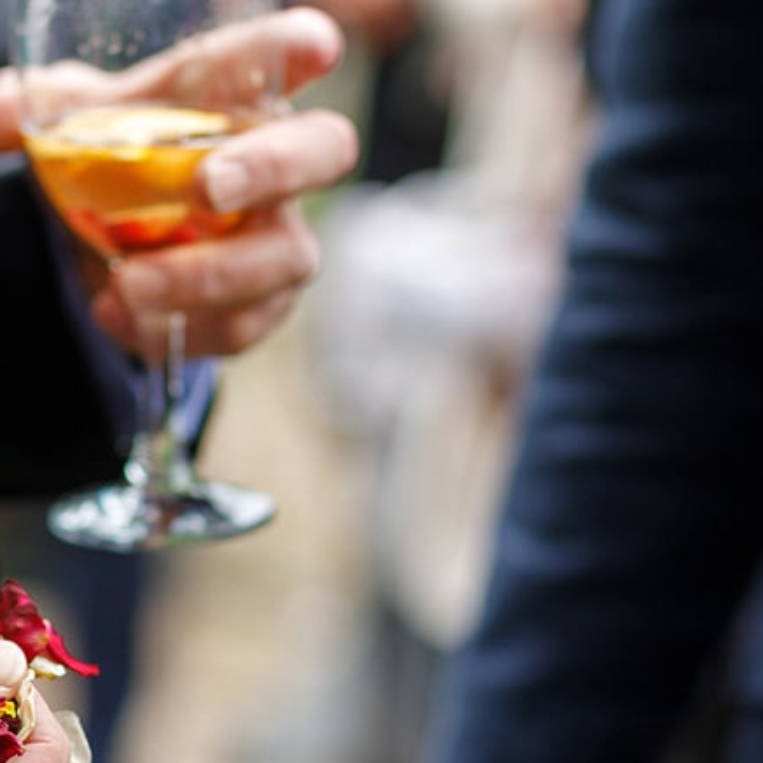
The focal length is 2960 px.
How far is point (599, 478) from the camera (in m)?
1.12
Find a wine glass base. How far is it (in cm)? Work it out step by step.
Position in the image: (156, 517)
Edges: (46, 522), (273, 510)
Apparent size = sqrt((273 - 46)^2 + (522 - 510)^2) = 227 px
Physical size ≈ 6.7 cm
Distance = focal length * physical size / apparent size = 2960 * 6.7 / 227 = 87.4 cm
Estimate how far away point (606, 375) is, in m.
1.12
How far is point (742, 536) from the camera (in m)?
1.14
